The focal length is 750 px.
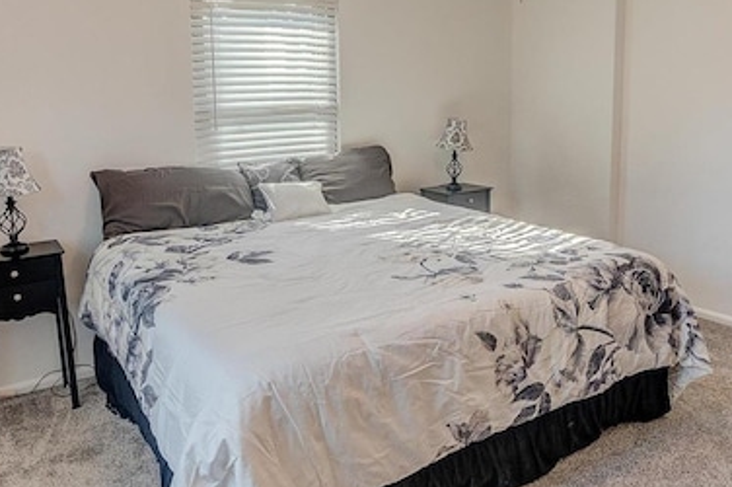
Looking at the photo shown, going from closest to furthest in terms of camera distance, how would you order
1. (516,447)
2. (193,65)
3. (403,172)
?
(516,447) < (193,65) < (403,172)

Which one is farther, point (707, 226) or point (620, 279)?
point (707, 226)

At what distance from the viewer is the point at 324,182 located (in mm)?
4059

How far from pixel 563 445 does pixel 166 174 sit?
221 cm

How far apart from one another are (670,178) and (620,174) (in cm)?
35

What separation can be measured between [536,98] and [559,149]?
0.40 metres

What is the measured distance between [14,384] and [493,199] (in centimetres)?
320

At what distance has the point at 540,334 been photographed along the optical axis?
2444mm

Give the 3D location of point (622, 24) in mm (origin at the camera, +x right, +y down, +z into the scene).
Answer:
(1517, -1292, 4419)

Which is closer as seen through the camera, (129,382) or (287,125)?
(129,382)

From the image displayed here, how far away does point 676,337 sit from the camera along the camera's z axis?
9.43ft

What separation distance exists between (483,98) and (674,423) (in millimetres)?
2783

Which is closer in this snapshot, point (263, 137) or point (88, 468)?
point (88, 468)

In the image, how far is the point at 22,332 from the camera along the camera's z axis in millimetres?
3511

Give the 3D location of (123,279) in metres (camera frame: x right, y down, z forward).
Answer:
(-0.91, 0.14, 2.89)

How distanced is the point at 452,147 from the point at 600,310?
220 cm

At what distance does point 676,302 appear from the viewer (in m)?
2.87

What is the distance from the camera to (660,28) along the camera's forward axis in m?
4.25

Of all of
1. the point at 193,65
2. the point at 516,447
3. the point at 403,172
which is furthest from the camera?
the point at 403,172

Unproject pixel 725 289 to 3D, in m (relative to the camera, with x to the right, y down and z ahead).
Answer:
(2.04, 0.26, 4.11)

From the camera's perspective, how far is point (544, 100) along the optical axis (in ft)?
16.2

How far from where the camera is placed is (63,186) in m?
3.56

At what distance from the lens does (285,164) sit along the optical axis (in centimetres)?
406
